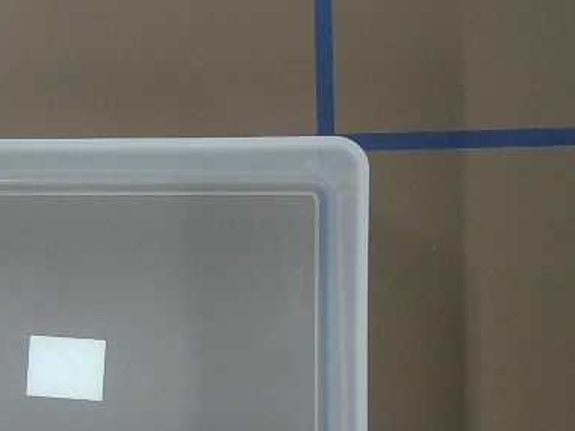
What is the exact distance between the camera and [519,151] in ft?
1.35

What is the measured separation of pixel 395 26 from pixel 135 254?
0.659ft

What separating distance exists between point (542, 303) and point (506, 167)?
79 millimetres

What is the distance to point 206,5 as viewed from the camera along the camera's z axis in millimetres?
414

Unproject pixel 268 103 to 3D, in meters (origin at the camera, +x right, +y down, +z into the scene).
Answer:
(-0.011, -0.065, 0.412)

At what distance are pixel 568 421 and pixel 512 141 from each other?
160 mm

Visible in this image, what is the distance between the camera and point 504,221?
16.18 inches

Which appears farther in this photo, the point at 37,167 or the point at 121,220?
the point at 121,220

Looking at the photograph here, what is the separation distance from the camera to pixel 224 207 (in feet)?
1.34

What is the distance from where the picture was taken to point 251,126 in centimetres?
41.1

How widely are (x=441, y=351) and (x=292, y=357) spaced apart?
84mm

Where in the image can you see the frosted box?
[344,354]

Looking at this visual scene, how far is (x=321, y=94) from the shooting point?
412 mm

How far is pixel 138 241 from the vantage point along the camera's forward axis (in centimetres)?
40.5

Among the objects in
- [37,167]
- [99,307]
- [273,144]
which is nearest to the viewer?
[273,144]

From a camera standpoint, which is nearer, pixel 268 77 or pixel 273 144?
pixel 273 144

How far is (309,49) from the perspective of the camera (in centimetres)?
41.4

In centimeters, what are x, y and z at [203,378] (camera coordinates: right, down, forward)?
(-4.8, 9.4, 40.2)
